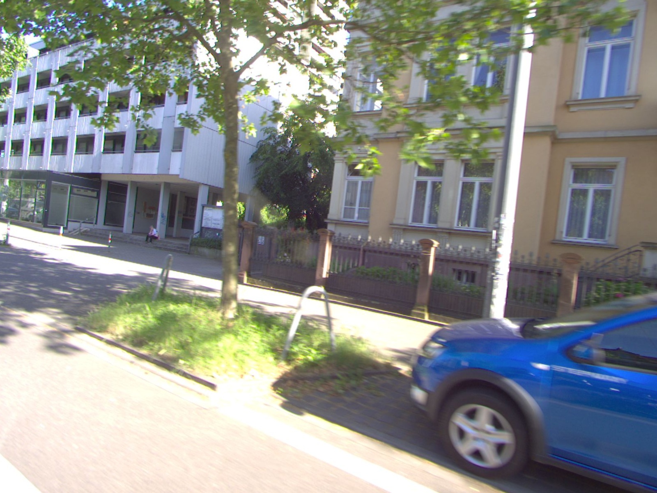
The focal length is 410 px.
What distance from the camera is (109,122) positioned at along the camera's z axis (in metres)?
7.75

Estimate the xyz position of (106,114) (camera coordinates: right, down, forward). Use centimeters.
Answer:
(-401, -229, 764)

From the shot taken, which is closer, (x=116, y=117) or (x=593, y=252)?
(x=116, y=117)

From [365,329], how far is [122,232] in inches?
1210

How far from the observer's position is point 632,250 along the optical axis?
406 inches

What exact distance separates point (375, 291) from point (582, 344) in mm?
8170

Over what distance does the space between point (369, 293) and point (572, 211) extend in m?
6.58

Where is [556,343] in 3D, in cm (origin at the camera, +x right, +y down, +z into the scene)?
(162, 66, 278)

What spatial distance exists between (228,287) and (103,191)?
31632 mm

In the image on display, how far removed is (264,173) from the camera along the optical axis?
26123 mm

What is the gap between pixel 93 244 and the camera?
2415 centimetres

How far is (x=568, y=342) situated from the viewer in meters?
2.75

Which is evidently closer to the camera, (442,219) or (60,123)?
(442,219)

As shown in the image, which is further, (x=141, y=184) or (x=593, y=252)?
(x=141, y=184)

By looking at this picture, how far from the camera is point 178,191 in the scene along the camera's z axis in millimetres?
32847

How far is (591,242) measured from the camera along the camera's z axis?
11.0 m

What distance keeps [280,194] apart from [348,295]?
52.0 feet

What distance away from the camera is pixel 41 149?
38.7 metres

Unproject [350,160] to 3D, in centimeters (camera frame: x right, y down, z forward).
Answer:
(34, -121, 595)

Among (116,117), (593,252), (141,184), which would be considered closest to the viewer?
(116,117)

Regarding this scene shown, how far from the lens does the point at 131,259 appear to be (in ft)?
57.2

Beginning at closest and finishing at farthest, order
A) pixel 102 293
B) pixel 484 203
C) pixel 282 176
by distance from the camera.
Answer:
pixel 102 293, pixel 484 203, pixel 282 176

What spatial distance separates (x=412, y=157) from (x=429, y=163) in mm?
275
